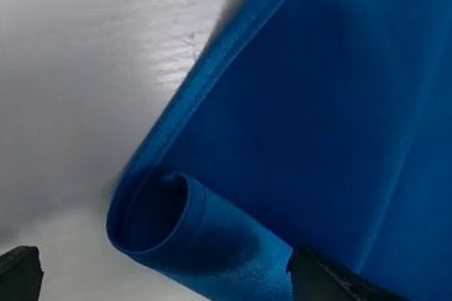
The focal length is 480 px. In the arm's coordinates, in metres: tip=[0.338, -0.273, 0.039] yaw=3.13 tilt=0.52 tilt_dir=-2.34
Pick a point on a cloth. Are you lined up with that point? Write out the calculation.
Cloth: pixel (376, 117)
Going straight down, the gripper lands at: (158, 244)
Gap right in the image ≈ 0.097 m
Gap up in the image ≈ 0.023 m
Image right, in the arm's axes = (cos(yaw), sin(yaw)) = (cos(3.13), sin(3.13)) = (-1.000, 0.012)
Image up, in the arm's axes = (-sin(yaw), cos(yaw)) = (-0.012, -1.000)
Move = gap right × image right + gap up × image up = 0.097 × (-1.000, 0.012) + 0.023 × (-0.012, -1.000) = (-0.097, -0.022) m
New position = tip + move = (0.338, -0.273) + (-0.097, -0.022) = (0.241, -0.295) m
Distance to move = √((-0.097)² + (-0.022)²) = 0.099 m
Lined up (within 0.02 m)? 0.099 ≥ 0.02, so no
